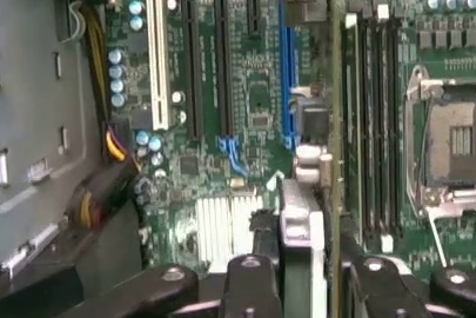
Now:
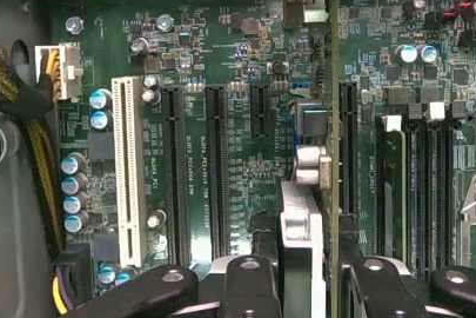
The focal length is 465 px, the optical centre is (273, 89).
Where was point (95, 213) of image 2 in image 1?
[132, 95]
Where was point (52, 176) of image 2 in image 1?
[102, 61]
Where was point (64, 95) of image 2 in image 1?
[113, 0]
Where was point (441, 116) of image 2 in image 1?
[386, 15]
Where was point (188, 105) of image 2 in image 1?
[201, 13]
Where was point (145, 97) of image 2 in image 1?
[169, 5]
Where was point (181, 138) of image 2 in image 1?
[196, 37]
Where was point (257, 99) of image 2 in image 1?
[252, 6]
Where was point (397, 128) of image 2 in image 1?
[354, 24]
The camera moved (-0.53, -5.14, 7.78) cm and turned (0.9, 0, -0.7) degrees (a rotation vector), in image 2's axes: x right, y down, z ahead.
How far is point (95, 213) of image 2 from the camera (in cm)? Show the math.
In image 1: (132, 95)
Lens distortion: small
Corrected for the turn = (132, 95) rotated by (-0.9, 0, 0.7) degrees = (132, 101)
Parallax in y = 101 - 213 = -112 px
Pixels from centre = 101 - 89 = 12 px
Depth = (focal length · move down - pixels from centre · move ahead) / parallax = (465 · (-5.14) - 12 · 7.78) / (-112) = (-2390.1 - 93.36) / (-112) = -2483.46 / (-112) = 22.2 cm
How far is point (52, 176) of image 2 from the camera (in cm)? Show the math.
In image 1: (102, 61)
Lens distortion: small
Corrected for the turn = (102, 61) rotated by (-0.9, 0, 0.7) degrees = (102, 66)
Parallax in y = 66 - 176 = -110 px
Pixels from centre = 66 - 89 = -23 px
Depth = (focal length · move down - pixels from centre · move ahead) / parallax = (465 · (-5.14) - (-23) · 7.78) / (-110) = (-2390.1 - (-178.94)) / (-110) = -2211.16 / (-110) = 20.1 cm
